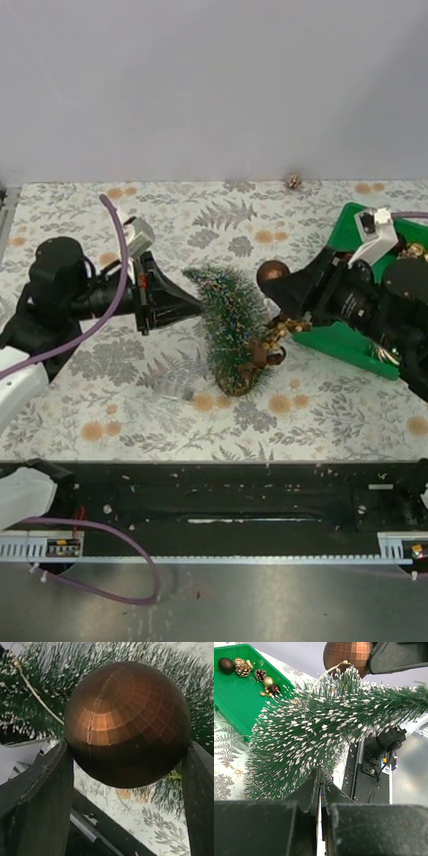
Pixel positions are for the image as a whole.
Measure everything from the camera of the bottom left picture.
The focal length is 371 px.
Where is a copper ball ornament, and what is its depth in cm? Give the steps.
Position in the image: (126, 723)
Opposite edges: (128, 662), (128, 788)
Apparent size = 788 − 662 = 126 px
True size ≈ 4.6 cm
Depth = focal length × true size ÷ apparent size = 371 × 4.6 ÷ 126 = 13.5 cm
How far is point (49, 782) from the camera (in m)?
0.101
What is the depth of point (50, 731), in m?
0.186
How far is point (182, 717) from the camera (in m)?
0.133
